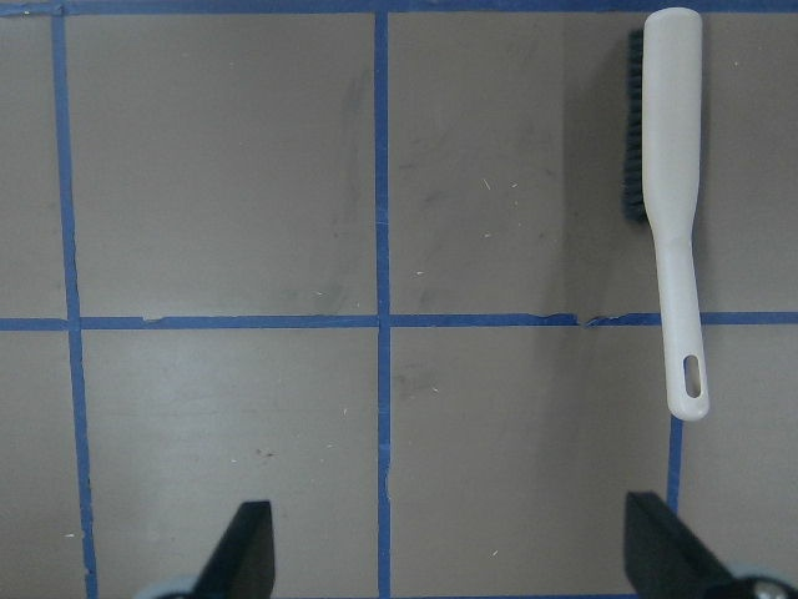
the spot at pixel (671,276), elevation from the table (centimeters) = 6.0
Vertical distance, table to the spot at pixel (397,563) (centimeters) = 0.0
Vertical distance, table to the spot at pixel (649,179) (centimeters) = 4.6
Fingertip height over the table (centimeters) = 30.0
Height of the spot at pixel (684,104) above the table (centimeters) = 5.2
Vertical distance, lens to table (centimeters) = 45.2
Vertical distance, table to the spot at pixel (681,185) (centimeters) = 5.2
